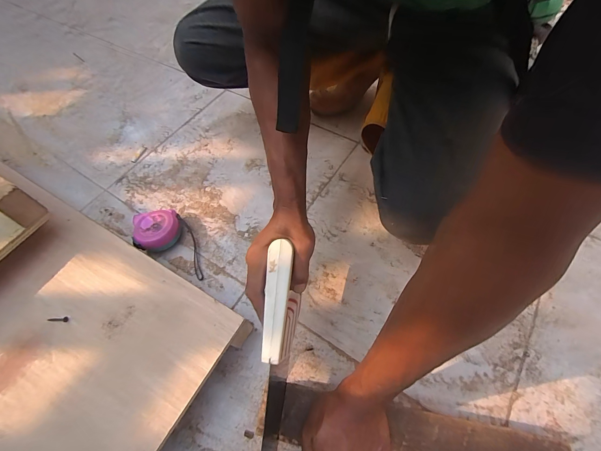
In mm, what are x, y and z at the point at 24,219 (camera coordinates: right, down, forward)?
(-409, -9, 410)

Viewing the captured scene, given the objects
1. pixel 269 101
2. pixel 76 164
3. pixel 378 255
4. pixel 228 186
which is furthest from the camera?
pixel 76 164

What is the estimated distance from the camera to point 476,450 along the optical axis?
317mm

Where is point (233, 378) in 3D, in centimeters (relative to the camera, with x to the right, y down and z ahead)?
(-9.8, 22.3, 40.6)

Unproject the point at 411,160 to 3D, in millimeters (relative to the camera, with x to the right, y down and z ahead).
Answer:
(133, -78, 338)

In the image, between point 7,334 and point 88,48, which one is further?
point 88,48

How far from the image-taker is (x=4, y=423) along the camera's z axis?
32.9 centimetres

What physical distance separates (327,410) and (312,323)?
0.463ft

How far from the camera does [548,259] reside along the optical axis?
172 millimetres

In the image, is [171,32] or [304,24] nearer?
[304,24]

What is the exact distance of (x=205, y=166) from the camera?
627 mm

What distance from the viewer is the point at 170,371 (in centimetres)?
34.7

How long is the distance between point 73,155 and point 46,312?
1.471ft

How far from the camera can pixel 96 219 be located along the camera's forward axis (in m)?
0.566

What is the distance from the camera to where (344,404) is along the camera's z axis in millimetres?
307

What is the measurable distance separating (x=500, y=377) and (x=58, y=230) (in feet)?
2.364

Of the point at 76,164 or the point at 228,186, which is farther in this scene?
the point at 76,164

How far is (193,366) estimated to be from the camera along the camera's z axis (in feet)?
1.146

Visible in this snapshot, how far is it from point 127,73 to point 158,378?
0.906 m

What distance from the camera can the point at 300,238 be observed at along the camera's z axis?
1.042 ft

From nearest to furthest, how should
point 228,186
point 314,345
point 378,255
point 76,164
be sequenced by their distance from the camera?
point 314,345 → point 378,255 → point 228,186 → point 76,164

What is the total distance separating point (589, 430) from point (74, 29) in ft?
5.330

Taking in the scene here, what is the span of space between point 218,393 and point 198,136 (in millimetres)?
550
